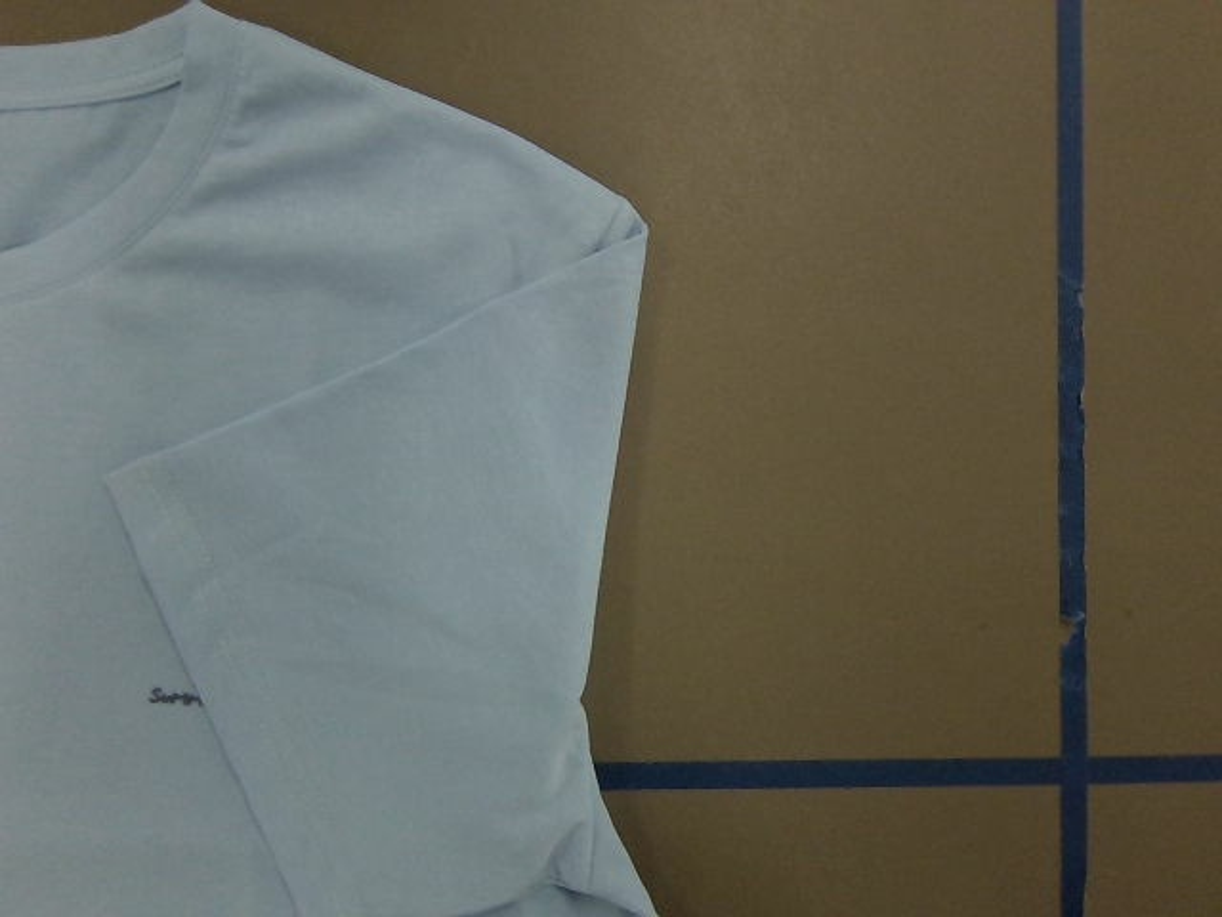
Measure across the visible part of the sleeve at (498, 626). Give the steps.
Physical span ~ 18.2 cm
Opposite edges: (375, 361), (599, 841)
Apparent span = sqrt((599 - 375)**2 + (841 - 361)**2) = 530 px
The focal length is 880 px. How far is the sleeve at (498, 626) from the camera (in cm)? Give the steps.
Distance = focal length * physical span / apparent span = 880 * 18.2 / 530 = 30.2 cm
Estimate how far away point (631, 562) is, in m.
0.31
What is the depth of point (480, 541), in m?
0.31
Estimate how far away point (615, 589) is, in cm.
31.0
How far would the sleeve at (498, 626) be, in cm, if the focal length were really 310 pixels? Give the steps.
Distance = focal length * physical span / apparent span = 310 * 18.2 / 530 = 10.6 cm
